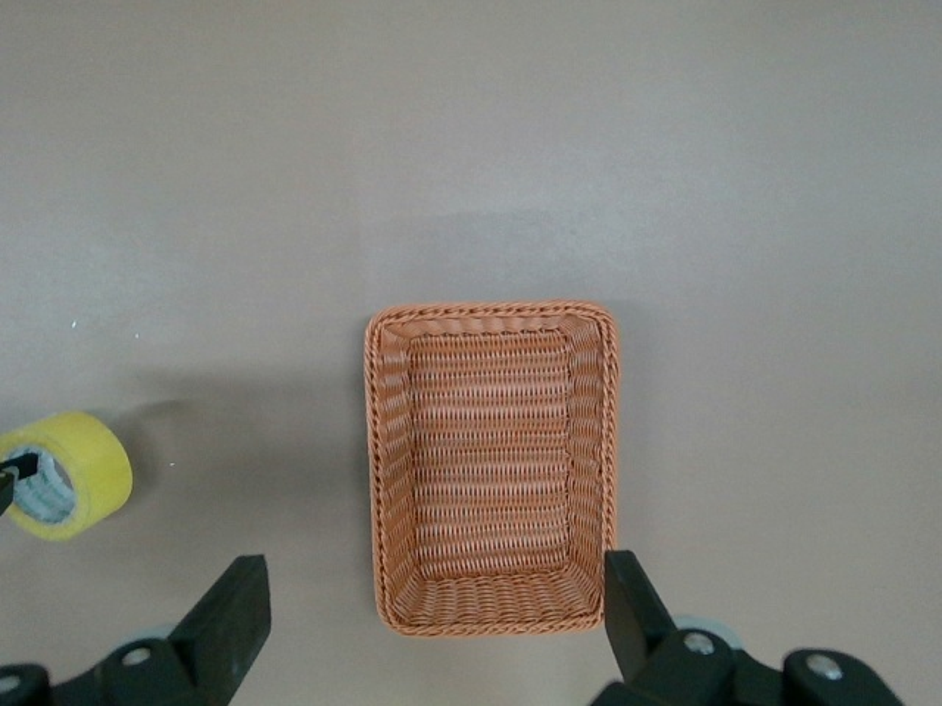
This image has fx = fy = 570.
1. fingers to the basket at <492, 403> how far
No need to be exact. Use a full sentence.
From the fingertips, the distance to the basket at <492, 403> comes to 0.45m.
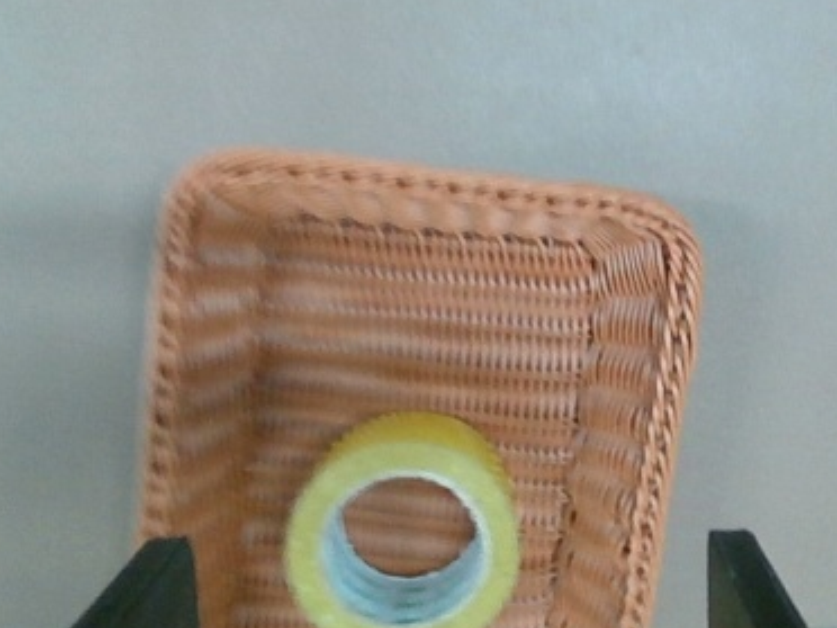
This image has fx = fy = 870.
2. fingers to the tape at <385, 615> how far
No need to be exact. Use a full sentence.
From the fingertips, the distance to the tape at <385, 615> comes to 0.30m.
